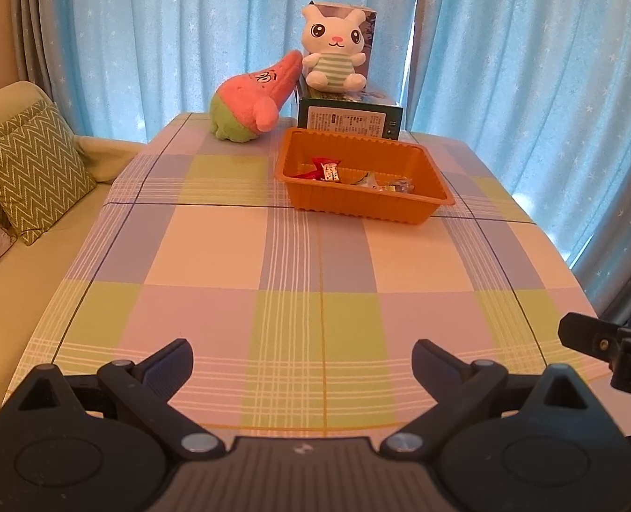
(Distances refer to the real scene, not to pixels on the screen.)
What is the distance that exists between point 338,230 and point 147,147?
0.46m

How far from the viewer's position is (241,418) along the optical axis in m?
0.29

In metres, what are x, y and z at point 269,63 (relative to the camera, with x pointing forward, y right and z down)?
(0.921, -0.131, -0.570)

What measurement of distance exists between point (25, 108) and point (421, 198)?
1.29 meters

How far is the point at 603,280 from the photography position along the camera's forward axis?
1053 mm

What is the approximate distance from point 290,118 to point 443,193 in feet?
1.65

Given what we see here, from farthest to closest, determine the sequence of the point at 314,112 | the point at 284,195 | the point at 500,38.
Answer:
the point at 500,38, the point at 314,112, the point at 284,195

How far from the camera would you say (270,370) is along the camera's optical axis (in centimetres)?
33.5

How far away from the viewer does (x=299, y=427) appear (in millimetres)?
293

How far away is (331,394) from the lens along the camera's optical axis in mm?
322

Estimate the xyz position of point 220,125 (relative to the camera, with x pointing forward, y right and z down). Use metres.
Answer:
(0.674, -0.195, -0.273)

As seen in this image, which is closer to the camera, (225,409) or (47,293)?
(225,409)

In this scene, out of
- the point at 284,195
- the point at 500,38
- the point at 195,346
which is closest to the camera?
the point at 195,346

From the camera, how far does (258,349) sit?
13.83 inches

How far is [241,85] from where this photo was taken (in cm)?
65.1

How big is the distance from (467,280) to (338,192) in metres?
0.22

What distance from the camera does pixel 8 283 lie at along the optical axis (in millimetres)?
714

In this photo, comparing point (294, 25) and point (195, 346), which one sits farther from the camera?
point (294, 25)

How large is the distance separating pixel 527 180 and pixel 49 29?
182.6 cm

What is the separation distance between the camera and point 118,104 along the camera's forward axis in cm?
109.0

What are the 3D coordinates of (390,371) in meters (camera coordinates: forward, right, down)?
(0.347, 0.079, 0.121)

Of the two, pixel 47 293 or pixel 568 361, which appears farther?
pixel 47 293

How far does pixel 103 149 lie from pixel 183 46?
1.548 ft
